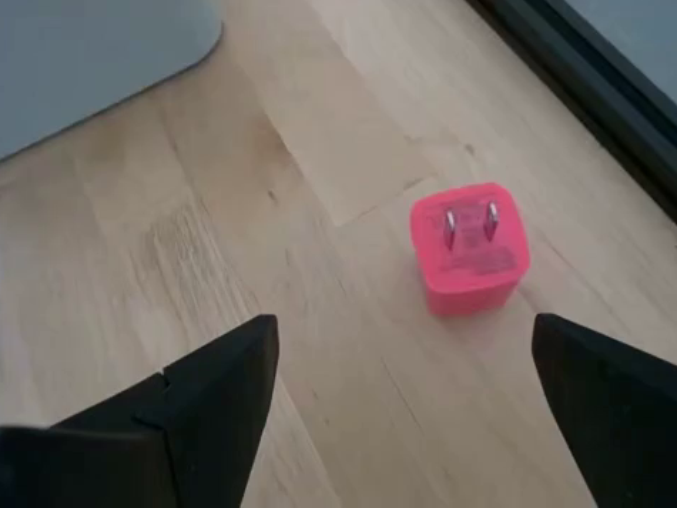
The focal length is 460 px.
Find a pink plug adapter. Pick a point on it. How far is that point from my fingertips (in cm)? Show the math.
Where the fingertips would meet: at (403, 331), depth: about 10.9 cm
Pink plug adapter: at (466, 223), depth: about 14.6 cm
Forward = object depth - fingertip depth = 14.6 - 10.9 = 3.7 cm
Right of the fingertips: about 2.4 cm
Down from the fingertips: about -2.8 cm
Total distance = sqrt(forward^2 + right^2 + down^2) = sqrt(3.7^2 + 2.4^2 + (-2.8)^2) = 5.2 cm
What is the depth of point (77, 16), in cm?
18.3
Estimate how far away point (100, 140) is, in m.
0.229
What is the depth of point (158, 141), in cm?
22.3
